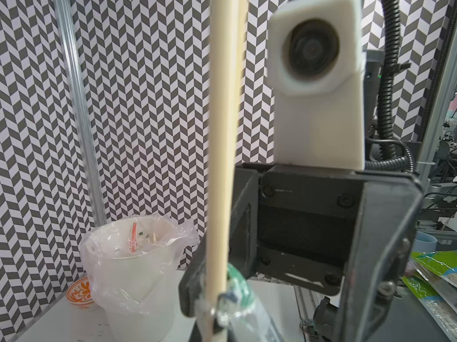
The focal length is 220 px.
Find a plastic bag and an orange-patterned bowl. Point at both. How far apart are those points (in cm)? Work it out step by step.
Plastic bag: pixel (129, 277), depth ≈ 42.4 cm
Orange-patterned bowl: pixel (78, 294), depth ≈ 60.4 cm
Difference across the image ≈ 22.2 cm
Depth difference = 60.4 - 42.4 = 18.0 cm
Distance = √(difference across the image² + depth difference²) = √(22.2² + 18.0²) = 28.6 cm
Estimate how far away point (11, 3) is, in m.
0.505
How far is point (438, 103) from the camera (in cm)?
52.8
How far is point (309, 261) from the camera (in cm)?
13.0
